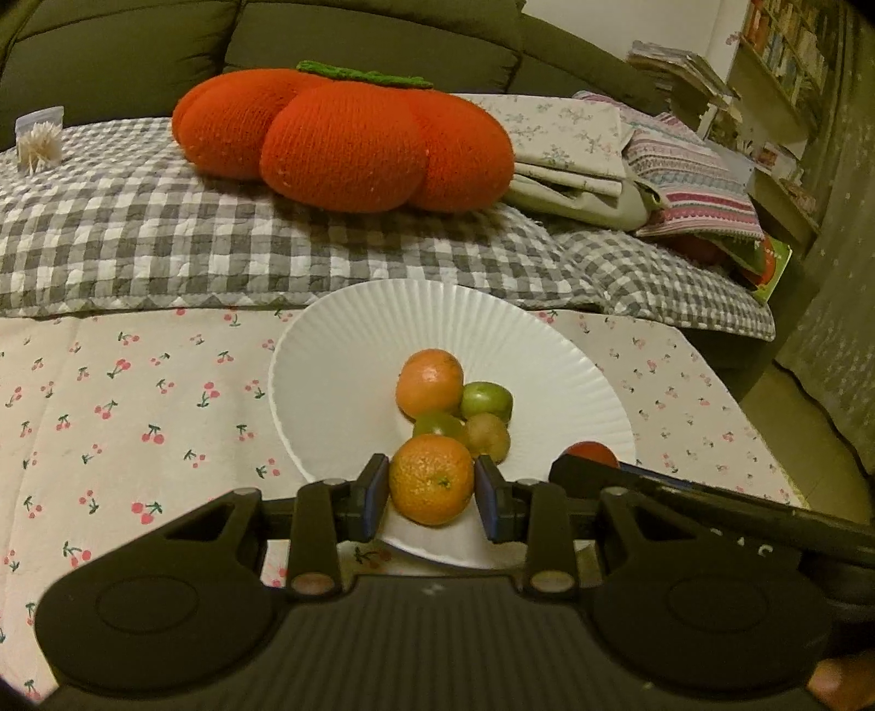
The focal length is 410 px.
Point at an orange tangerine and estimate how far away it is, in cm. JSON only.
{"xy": [430, 480], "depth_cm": 14.5}
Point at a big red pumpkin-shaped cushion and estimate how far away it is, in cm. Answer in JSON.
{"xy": [344, 137], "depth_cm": 25.0}
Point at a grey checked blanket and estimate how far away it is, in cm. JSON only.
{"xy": [164, 235], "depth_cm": 24.2}
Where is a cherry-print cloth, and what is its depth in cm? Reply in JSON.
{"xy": [137, 394], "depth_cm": 19.5}
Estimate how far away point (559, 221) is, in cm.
56.4
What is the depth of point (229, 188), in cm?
28.7
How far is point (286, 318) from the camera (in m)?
0.28
